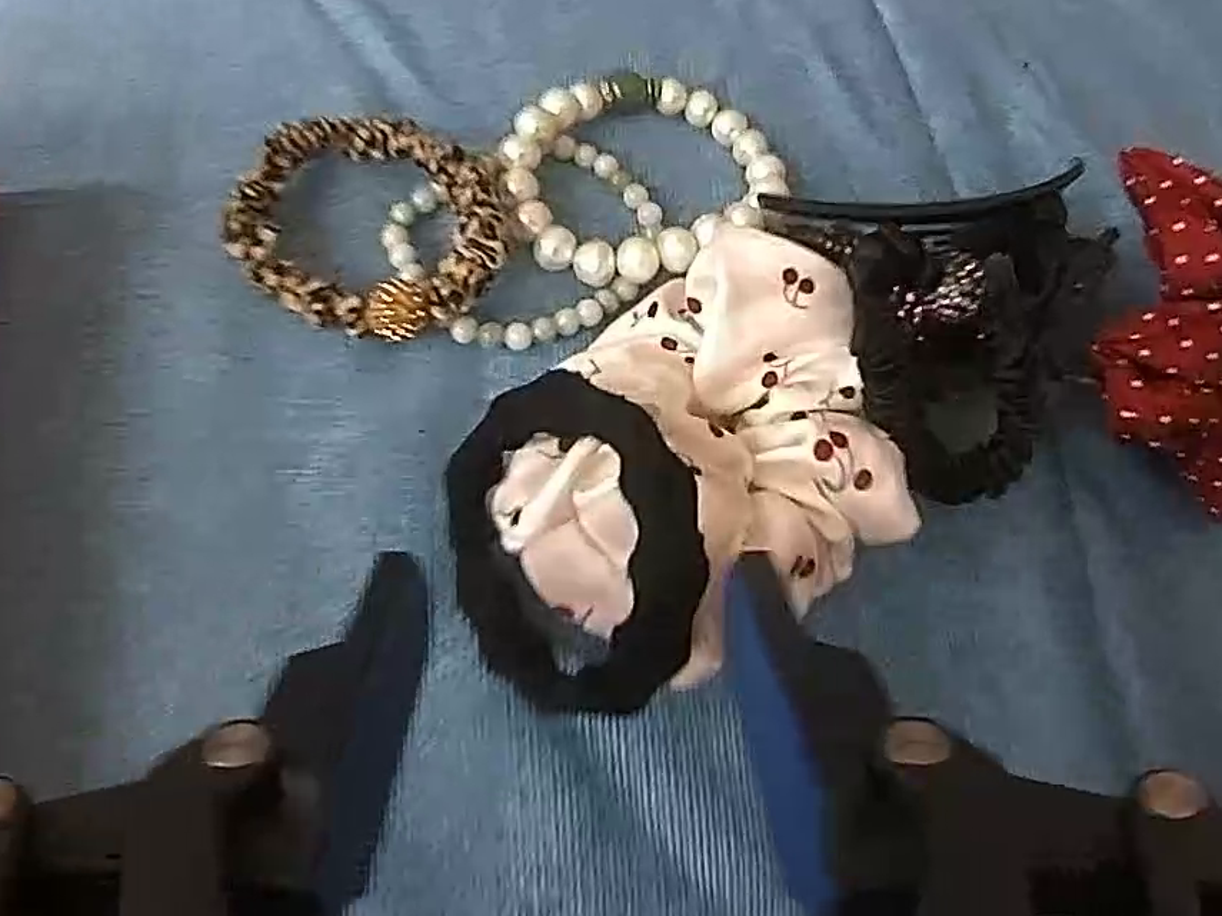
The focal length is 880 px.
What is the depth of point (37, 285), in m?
0.171
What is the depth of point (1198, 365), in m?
0.169
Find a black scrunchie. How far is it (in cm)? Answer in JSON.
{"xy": [668, 566], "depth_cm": 12.3}
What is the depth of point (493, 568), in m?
0.144
